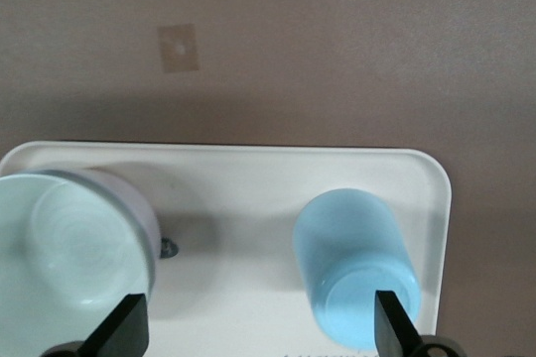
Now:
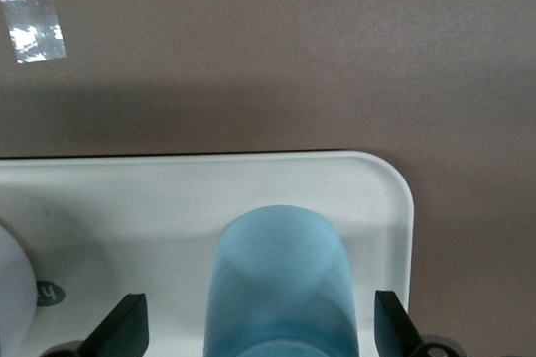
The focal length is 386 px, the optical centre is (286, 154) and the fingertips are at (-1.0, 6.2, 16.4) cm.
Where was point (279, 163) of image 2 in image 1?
[350, 156]
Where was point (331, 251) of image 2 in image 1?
[390, 222]
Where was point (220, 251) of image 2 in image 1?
[305, 219]
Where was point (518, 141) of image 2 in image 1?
[532, 148]
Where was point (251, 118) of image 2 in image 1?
[331, 121]
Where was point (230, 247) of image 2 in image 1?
[313, 216]
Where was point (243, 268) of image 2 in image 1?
[327, 230]
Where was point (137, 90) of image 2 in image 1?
[248, 97]
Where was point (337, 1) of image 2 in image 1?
[402, 38]
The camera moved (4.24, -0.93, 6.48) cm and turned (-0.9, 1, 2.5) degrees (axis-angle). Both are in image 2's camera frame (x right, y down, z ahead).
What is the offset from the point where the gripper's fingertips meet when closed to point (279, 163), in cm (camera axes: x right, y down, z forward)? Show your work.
Match in image 1: (350, 156)
Lens distortion: small
Corrected for the turn = (350, 156) rotated by (0.9, -1, -2.5) degrees = (343, 147)
Disparity in x = 343 − 279 = 64 px
Pixels from centre = 343 − 286 = 57 px
Depth = (focal length × move right − pixels from centre × move ahead) / disparity = (386 × 4.24 − 57 × 6.48) / 64 = (1636.64 − 369.36) / 64 = 1267.28 / 64 = 19.8 cm
Right of the camera = (x − centre x) × depth / focal length = (279 − 286) × 19.8 / 386 = -0.4 cm
Down from the camera = (y − centre y) × depth / focal length = (163 − 154) × 19.8 / 386 = 0.5 cm
Offset = (right, down, depth) − fingertips = (-0.4, 0.5, 19.8) − (-1.0, 6.2, 16.4) = (0.6, -5.7, 3.4) cm
Is that point where the fingertips would close? no
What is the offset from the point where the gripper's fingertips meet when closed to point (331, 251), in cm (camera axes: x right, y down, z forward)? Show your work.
Match in image 1: (390, 222)
Lens distortion: small
Corrected for the turn = (390, 222) rotated by (0.9, -1, -2.5) degrees = (385, 211)
Disparity in x = 385 − 331 = 54 px
Pixels from centre = 385 − 286 = 99 px
Depth = (focal length × move right − pixels from centre × move ahead) / disparity = (386 × 4.24 − 99 × 6.48) / 54 = (1636.64 − 641.52) / 54 = 995.12 / 54 = 18.4 cm
Right of the camera = (x − centre x) × depth / focal length = (331 − 286) × 18.4 / 386 = 2.1 cm
Down from the camera = (y − centre y) × depth / focal length = (251 − 154) × 18.4 / 386 = 4.6 cm
Offset = (right, down, depth) − fingertips = (2.1, 4.6, 18.4) − (-1.0, 6.2, 16.4) = (3.1, -1.6, 2.0) cm
Is that point where the fingertips would close? no
